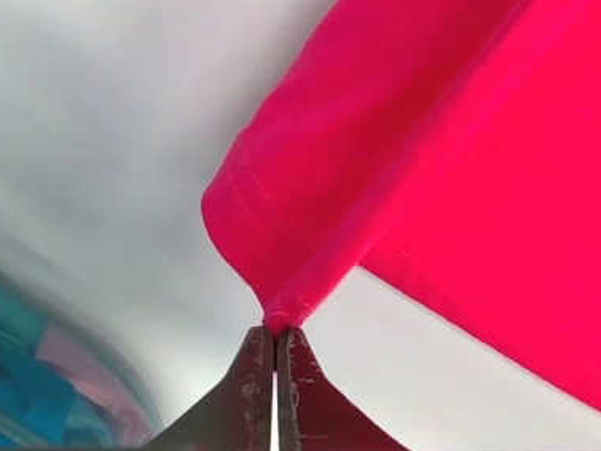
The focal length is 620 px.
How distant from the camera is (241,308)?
232mm

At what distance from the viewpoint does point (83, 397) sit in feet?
0.717

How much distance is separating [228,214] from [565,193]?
0.099 m

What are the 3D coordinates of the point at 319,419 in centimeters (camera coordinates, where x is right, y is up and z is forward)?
(0.3, -2.8, 8.8)

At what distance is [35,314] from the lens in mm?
237

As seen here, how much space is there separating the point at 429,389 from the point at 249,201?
11.1 cm

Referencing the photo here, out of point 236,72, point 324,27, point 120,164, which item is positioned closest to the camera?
point 324,27

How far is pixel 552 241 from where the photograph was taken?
193 mm

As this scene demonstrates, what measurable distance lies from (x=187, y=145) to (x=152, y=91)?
0.020 m

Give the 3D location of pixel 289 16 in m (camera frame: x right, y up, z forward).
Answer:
(-0.003, 0.059, 0.181)

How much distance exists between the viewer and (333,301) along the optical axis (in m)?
0.222

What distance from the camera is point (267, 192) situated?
170 millimetres

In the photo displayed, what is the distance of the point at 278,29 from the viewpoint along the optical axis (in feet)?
0.600

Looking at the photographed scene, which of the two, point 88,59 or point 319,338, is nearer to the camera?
point 88,59

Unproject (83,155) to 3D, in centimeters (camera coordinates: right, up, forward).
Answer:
(-7.4, 2.4, 21.3)

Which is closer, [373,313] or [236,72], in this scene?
[236,72]

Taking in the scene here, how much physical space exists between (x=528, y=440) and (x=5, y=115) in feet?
0.739

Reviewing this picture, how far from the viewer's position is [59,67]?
0.655ft

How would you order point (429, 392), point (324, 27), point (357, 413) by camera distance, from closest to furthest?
point (357, 413)
point (324, 27)
point (429, 392)

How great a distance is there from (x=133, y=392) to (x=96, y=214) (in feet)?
0.252

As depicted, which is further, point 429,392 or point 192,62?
point 429,392

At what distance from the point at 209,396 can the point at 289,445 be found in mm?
23

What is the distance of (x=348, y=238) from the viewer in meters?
0.162
